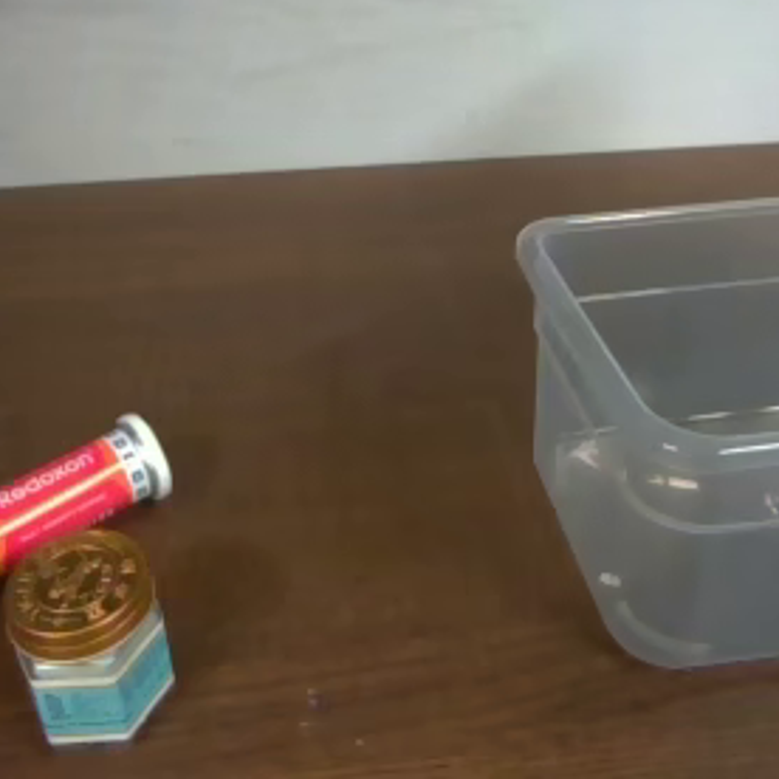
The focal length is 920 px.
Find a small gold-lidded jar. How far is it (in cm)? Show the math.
Pixel: (83, 613)
Opposite edges: (22, 663), (158, 618)
Size in pixels = sqrt((158 - 22)**2 + (663 - 618)**2) = 143 px
Real size ~ 3.8 cm
Depth = focal length * real size / size in pixels = 920 * 3.8 / 143 = 24.4 cm
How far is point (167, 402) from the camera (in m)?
0.405
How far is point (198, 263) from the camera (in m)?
0.513
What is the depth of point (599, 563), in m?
0.278
